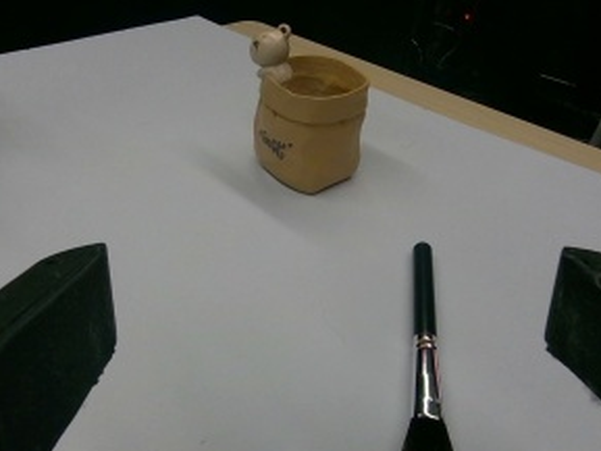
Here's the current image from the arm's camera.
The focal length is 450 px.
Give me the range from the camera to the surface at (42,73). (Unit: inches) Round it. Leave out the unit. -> 19
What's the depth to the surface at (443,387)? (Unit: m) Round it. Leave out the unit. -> 0.22
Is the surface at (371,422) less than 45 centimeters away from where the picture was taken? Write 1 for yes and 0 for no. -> 1
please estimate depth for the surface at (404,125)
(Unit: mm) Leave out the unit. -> 433
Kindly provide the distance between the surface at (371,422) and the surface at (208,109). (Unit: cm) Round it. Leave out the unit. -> 33
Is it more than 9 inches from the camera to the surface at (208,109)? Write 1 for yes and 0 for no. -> 1
